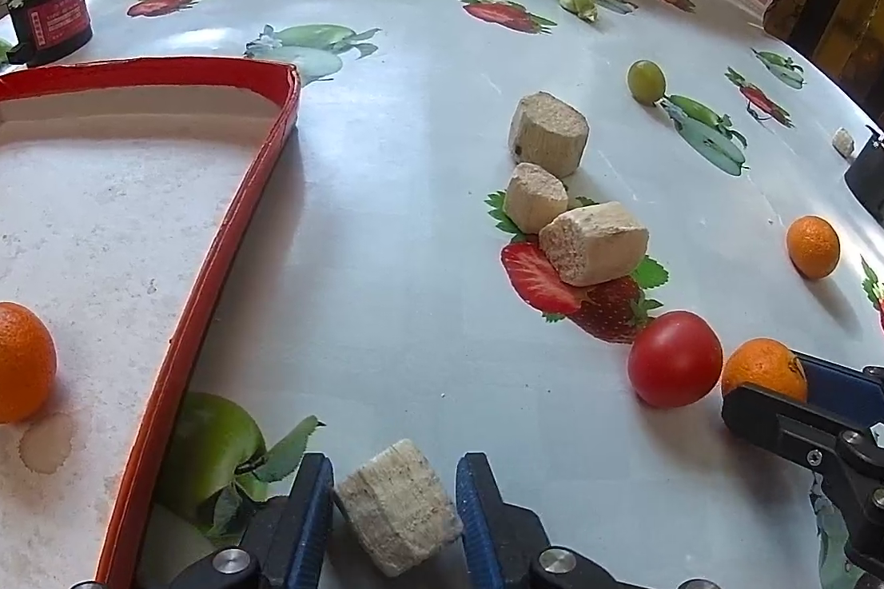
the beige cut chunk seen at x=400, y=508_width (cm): 2.3
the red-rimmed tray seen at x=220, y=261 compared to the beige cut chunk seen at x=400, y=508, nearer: beige cut chunk
